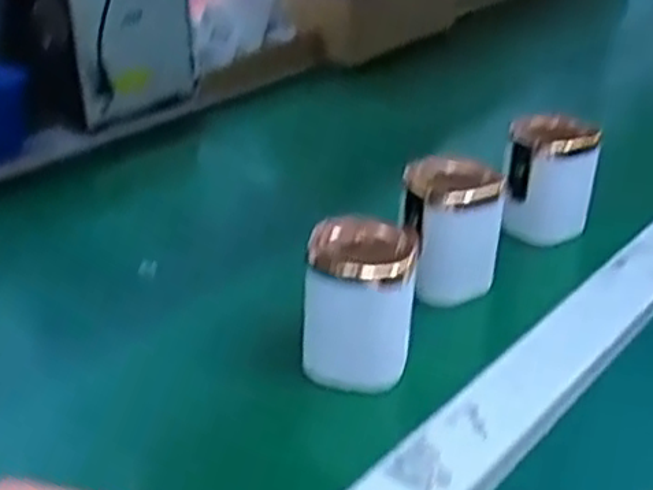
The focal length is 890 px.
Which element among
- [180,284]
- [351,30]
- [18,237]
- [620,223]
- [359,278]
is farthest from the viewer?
[620,223]

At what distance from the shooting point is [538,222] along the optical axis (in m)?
0.60

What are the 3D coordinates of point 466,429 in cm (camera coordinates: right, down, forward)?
(6.8, 8.9, 43.3)

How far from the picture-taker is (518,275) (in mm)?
620

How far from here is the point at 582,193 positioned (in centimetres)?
59.0

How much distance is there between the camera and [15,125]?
0.69 meters

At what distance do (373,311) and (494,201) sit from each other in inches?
4.51

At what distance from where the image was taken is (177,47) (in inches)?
29.86

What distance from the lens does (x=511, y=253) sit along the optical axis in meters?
0.61

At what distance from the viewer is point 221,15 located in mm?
890

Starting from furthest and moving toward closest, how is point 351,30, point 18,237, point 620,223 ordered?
point 620,223
point 351,30
point 18,237

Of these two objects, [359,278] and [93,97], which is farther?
[93,97]

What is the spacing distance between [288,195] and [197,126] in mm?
110

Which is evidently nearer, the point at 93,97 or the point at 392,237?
the point at 392,237

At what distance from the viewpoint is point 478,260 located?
53.1 cm

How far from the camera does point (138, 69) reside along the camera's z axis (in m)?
0.73

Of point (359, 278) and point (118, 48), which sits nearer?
point (359, 278)

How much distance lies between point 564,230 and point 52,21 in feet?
1.33

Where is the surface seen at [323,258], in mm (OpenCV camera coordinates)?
(-1, 7, 446)

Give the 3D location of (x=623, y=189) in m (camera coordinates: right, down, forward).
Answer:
(0.470, -0.088, 1.417)

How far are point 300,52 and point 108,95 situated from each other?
232mm

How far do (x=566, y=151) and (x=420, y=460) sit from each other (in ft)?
0.84

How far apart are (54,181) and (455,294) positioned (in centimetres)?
35.0
